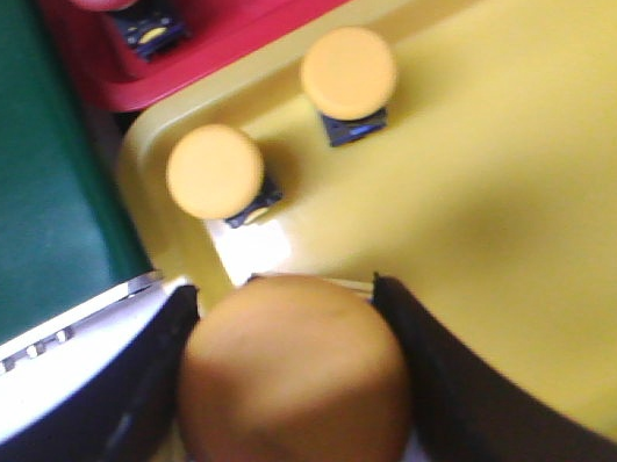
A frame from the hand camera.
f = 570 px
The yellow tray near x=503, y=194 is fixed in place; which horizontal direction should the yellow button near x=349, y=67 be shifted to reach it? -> Right.
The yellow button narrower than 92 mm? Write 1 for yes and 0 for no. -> 1
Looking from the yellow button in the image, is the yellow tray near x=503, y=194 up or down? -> Down.
